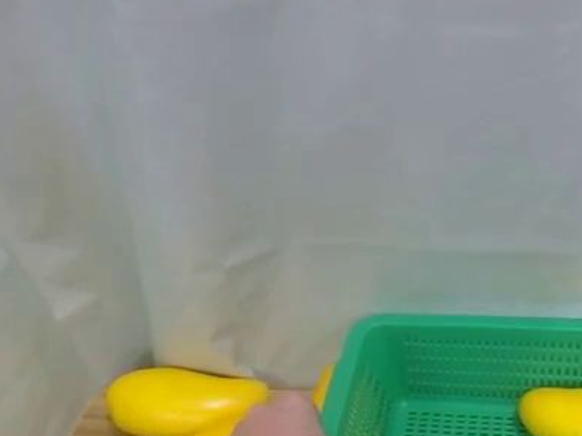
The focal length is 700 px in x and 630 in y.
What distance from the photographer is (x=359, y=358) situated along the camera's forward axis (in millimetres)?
609

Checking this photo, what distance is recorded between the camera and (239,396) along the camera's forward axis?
0.71 meters

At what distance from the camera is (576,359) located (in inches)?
23.16

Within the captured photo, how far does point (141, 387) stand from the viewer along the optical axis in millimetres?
691

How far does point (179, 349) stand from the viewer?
0.70 metres

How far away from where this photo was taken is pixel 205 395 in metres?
0.70

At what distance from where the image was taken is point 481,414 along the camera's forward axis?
0.63 m
